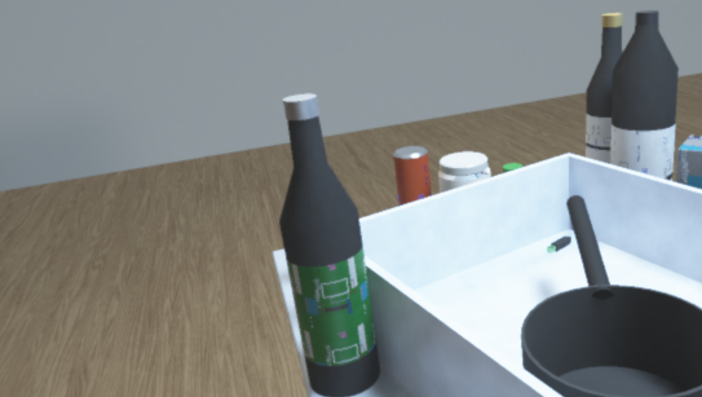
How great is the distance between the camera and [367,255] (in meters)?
0.778

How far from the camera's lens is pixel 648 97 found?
2.698ft

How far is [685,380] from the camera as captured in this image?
0.559 m

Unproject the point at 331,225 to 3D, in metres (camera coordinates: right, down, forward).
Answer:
(-0.017, 0.025, 0.583)

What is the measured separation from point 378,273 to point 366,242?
14.5cm

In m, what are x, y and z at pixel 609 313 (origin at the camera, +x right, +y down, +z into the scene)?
(0.252, 0.113, 0.593)

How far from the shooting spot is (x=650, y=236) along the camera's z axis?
2.588 ft

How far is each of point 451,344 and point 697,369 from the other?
0.232 m

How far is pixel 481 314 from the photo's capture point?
0.745 meters

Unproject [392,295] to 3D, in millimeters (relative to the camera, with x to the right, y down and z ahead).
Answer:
(40, 94, 611)

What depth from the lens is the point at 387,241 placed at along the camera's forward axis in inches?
30.93

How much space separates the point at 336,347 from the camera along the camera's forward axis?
0.624 metres

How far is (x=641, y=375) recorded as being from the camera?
23.27 inches

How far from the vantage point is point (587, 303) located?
0.592m
